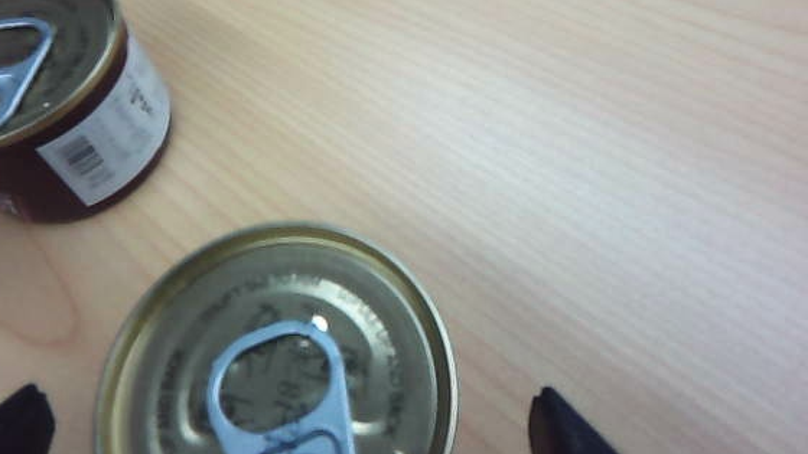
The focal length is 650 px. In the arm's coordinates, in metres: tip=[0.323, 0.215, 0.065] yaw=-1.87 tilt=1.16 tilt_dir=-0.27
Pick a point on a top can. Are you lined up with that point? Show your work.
Top can: pixel (15, 43)
Where the gripper would land if lowered vertically: (295, 414)
Error right in the image ≈ -0.070 m
Error up in the image ≈ 0.081 m
Image right, in the arm's axes = (cos(yaw), sin(yaw)) = (cos(-1.87), sin(-1.87)) = (-0.295, -0.956)
Image up, in the arm's axes = (-sin(yaw), cos(yaw)) = (0.956, -0.295)
Move = error right · image right + error up · image up = -0.070 · (-0.295, -0.956) + 0.081 · (0.956, -0.295) = (0.098, 0.043) m
Goal = tip + move = (0.323, 0.215) + (0.098, 0.043) = (0.421, 0.258) m
Distance to move = √(0.098² + 0.043²) = 0.107 m
Lined up (within 0.02 m)? 0.107 ≥ 0.02, so no
